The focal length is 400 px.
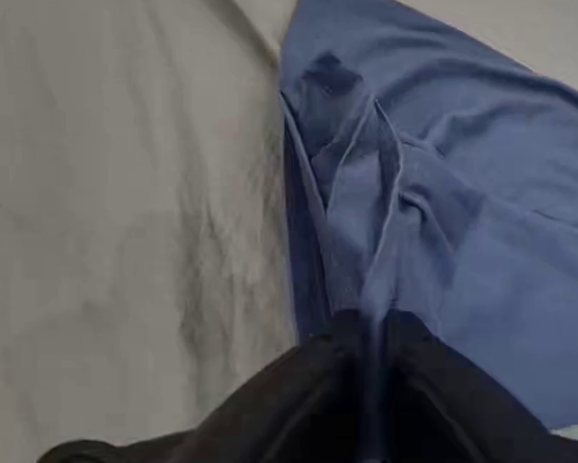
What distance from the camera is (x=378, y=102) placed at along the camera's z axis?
0.245 m

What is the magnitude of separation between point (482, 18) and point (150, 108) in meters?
0.340

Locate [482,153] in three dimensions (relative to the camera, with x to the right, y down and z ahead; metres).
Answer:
(0.134, -0.052, 0.255)

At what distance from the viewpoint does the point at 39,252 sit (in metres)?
0.186

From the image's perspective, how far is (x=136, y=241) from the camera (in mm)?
200

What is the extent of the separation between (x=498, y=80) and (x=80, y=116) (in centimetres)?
31.2

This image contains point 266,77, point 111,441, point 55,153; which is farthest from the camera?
point 266,77

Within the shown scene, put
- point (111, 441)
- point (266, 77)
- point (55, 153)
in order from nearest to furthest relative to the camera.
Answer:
point (111, 441), point (55, 153), point (266, 77)

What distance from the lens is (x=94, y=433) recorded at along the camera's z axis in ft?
0.541

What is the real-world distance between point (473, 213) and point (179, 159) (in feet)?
0.568

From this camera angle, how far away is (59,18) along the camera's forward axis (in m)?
0.233

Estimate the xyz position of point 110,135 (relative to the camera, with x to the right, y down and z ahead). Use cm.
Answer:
(-10.3, -4.9, 21.5)

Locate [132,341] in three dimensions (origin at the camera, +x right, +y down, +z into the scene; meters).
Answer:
(-0.075, 0.054, 0.183)

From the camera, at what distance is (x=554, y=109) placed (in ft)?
0.961

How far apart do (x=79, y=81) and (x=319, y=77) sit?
155mm

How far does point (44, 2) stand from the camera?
23.4 cm

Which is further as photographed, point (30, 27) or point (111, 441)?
point (30, 27)

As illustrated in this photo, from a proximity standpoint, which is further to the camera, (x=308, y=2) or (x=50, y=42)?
(x=308, y=2)

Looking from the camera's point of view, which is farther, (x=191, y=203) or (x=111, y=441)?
(x=191, y=203)

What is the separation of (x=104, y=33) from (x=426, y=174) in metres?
0.230

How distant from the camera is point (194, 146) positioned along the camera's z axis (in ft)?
0.737

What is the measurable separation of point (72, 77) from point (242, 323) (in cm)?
17.7

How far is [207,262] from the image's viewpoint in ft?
0.671
